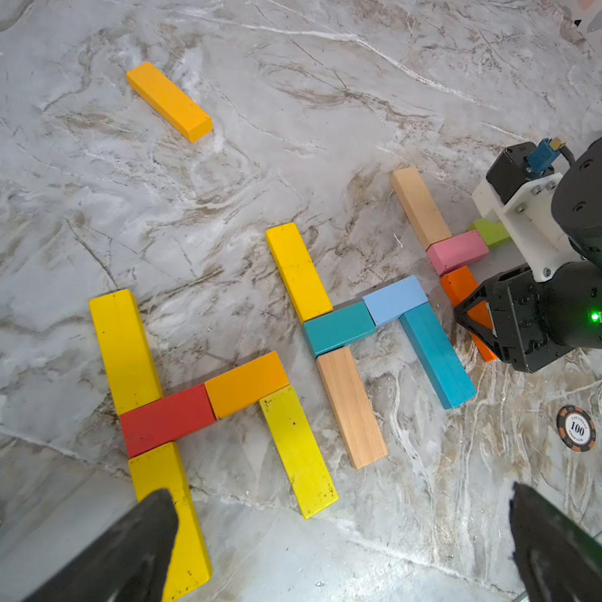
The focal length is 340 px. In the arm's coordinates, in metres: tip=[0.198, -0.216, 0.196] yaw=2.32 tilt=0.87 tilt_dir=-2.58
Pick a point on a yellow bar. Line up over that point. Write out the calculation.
Yellow bar: at (302, 458)
Spot straight below the gripper: (290, 476)
Error right in the image ~ 0.008 m
Error up in the image ~ 0.012 m
Image right, in the arm's axes = (cos(yaw), sin(yaw)) = (cos(2.32), sin(2.32)) = (-0.681, 0.732)
Image up, in the arm's axes = (-sin(yaw), cos(yaw)) = (-0.732, -0.681)
Move = error right * image right + error up * image up = 0.008 * (-0.681, 0.732) + 0.012 * (-0.732, -0.681) = (-0.014, -0.002) m
New position = tip + move = (0.198, -0.216) + (-0.014, -0.002) = (0.184, -0.218) m
Distance to move = sqrt((-0.014)**2 + (-0.002)**2) = 0.014 m
Lined up before the move (within 0.02 m)? 0.014 < 0.02, so yes
